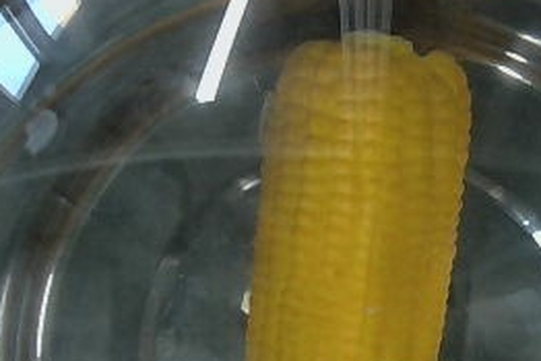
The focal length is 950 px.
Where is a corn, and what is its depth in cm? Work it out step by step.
Location: (362, 232)
Opposite edges: (257, 222), (457, 239)
Apparent size = sqrt((457 - 257)**2 + (239 - 222)**2) = 201 px
Real size ~ 4.9 cm
Depth = focal length * real size / apparent size = 950 * 4.9 / 201 = 23.2 cm
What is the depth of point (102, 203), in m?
0.254
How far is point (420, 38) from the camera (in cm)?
22.6
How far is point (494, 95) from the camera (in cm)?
25.9
